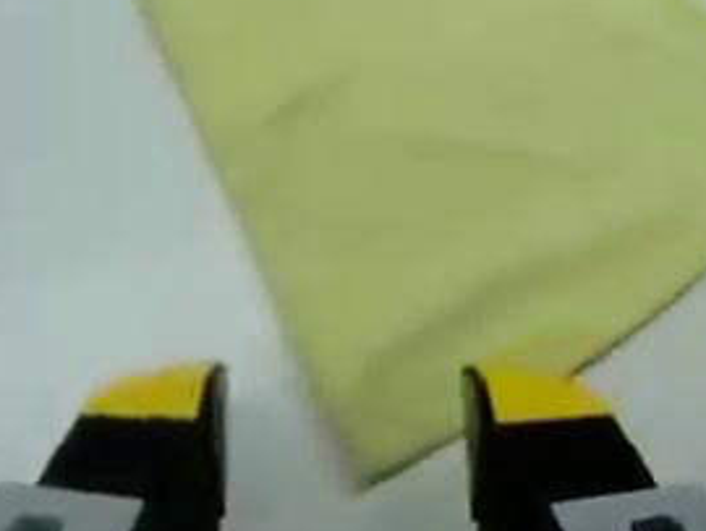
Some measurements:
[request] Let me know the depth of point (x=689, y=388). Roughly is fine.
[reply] 161mm
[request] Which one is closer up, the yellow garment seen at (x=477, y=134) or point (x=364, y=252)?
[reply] Point (x=364, y=252)
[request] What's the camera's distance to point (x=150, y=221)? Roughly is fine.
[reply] 157mm
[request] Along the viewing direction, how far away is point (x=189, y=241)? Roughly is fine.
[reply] 156mm
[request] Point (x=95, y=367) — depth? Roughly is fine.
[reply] 133mm
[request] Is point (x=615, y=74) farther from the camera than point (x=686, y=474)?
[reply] Yes
